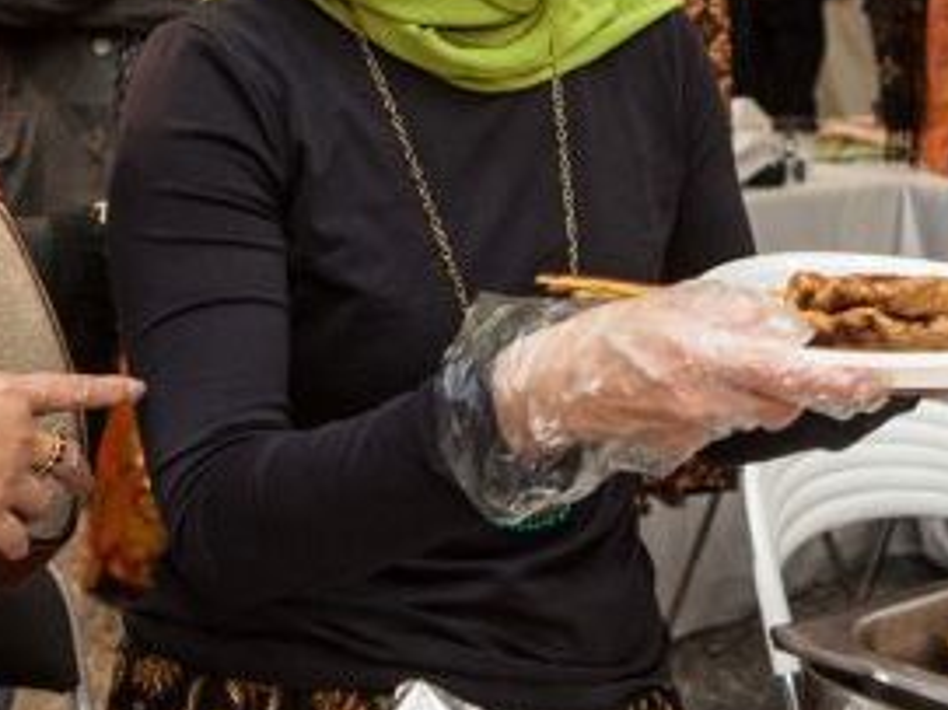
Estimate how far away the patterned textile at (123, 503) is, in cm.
249.4
